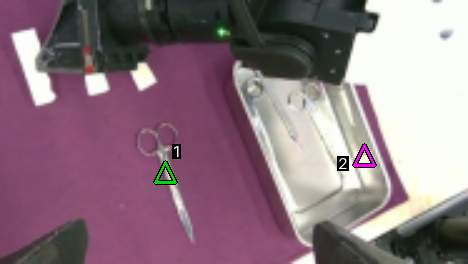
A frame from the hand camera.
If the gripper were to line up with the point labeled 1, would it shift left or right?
left
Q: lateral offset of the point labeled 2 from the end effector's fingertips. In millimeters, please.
219 mm right
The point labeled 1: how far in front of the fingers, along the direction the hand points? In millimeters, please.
212 mm
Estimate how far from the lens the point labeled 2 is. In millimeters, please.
525 mm
